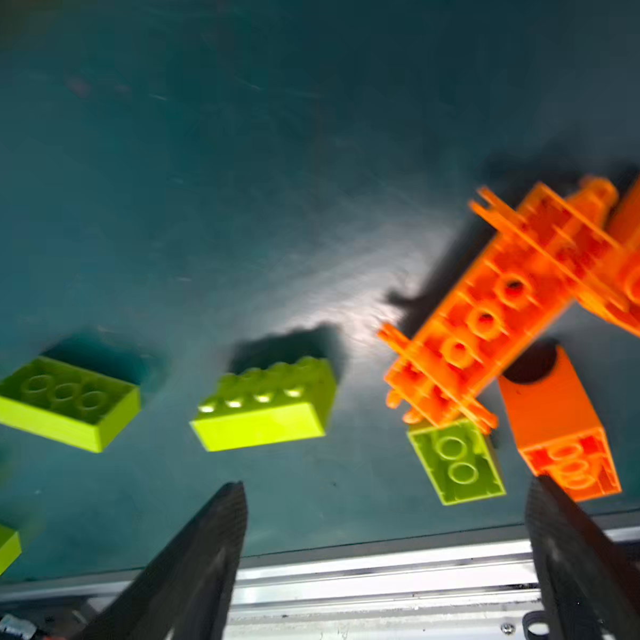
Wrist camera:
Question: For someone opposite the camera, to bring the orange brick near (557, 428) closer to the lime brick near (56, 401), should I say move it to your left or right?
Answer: right

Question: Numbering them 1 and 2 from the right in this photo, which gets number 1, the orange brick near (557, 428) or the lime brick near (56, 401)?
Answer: the orange brick

